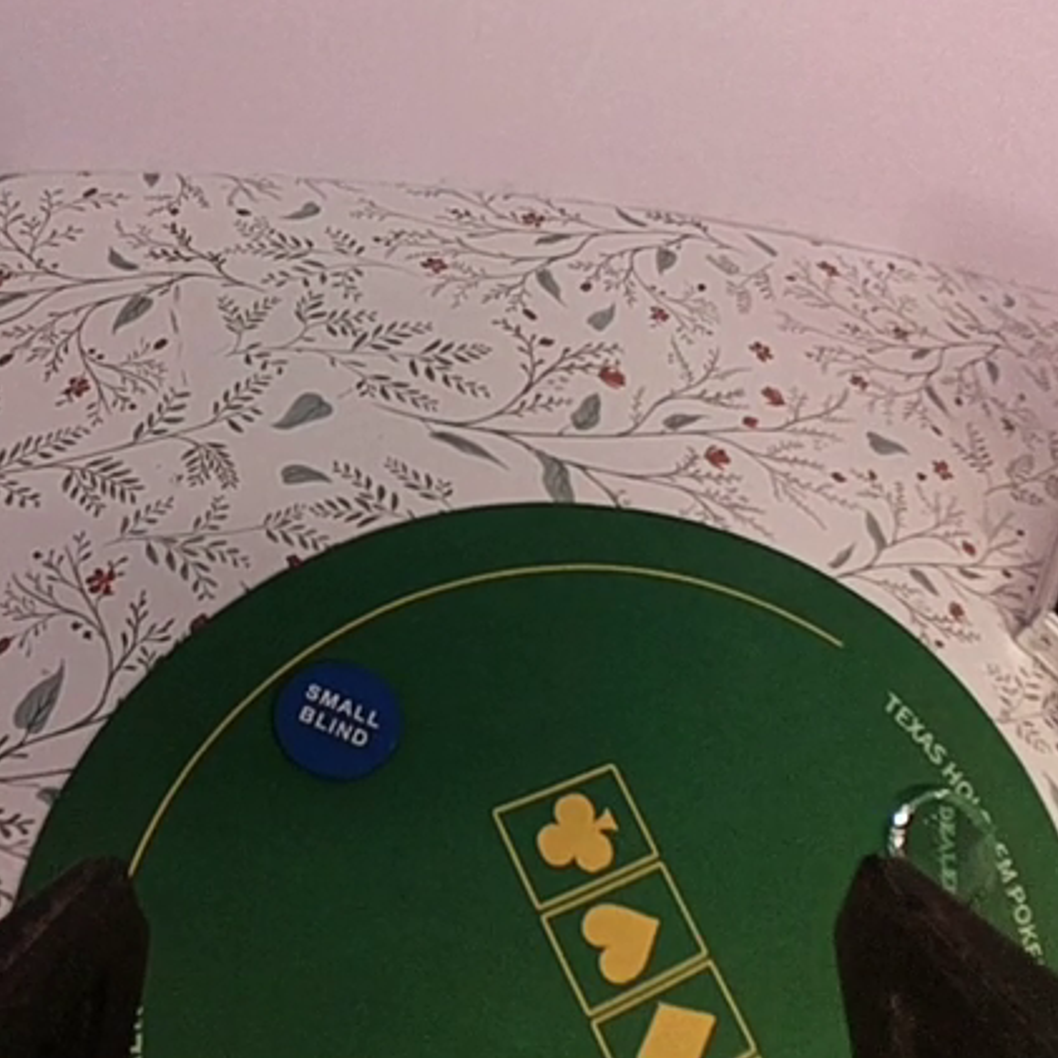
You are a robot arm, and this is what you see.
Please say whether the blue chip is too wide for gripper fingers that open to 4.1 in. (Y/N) N
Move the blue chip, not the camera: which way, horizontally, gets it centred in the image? right
